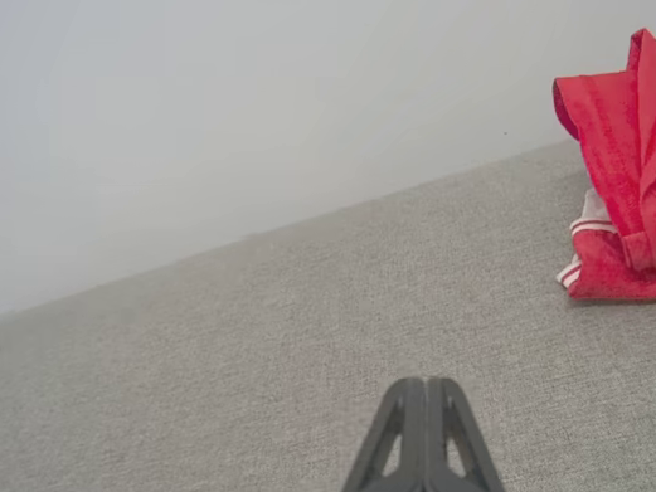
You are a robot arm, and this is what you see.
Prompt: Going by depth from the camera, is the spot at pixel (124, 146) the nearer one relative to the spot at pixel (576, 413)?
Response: Nope.

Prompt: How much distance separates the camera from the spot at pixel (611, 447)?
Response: ~7.6 in.

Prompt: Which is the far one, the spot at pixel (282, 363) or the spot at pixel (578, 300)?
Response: The spot at pixel (282, 363).

